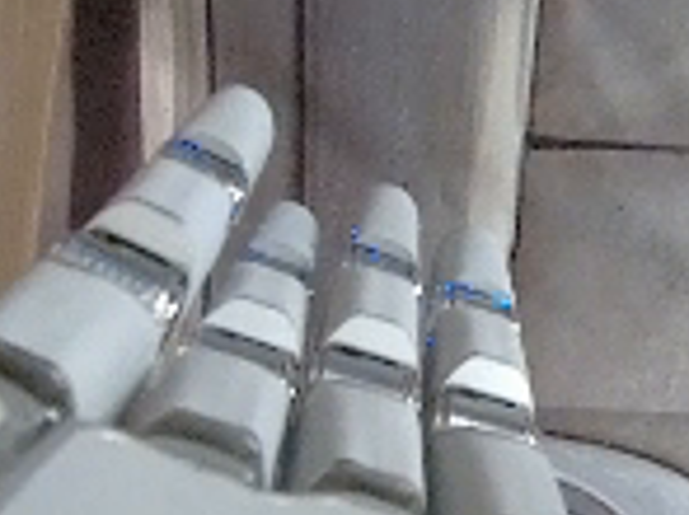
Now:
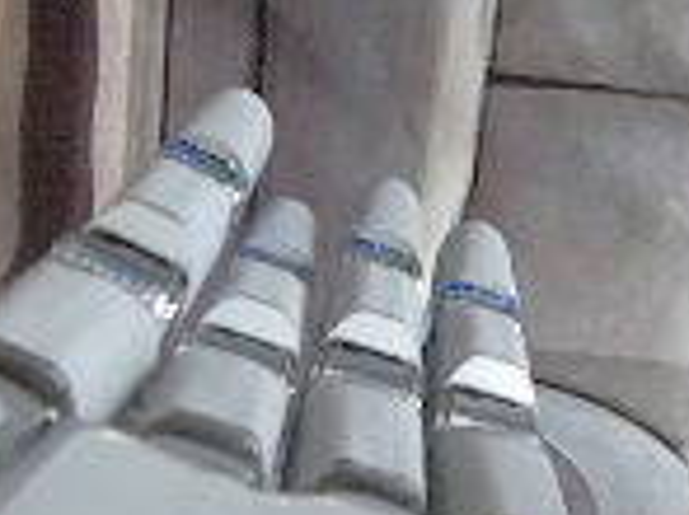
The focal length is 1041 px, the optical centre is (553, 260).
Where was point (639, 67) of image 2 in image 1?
[674, 124]
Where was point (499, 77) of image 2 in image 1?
[537, 141]
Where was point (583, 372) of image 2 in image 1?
[631, 428]
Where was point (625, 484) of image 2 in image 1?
out of view
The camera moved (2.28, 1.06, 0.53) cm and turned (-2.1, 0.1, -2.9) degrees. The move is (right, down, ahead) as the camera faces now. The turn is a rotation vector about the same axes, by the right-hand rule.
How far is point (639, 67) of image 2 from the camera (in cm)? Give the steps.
Same point in image 1: (674, 124)
Lens distortion: small, but non-square pixels can throw off triangulation
Depth ≈ 57.2 cm
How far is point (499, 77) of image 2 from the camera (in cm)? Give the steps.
Same point in image 1: (537, 141)
Lens distortion: small, but non-square pixels can throw off triangulation
Depth ≈ 57.2 cm
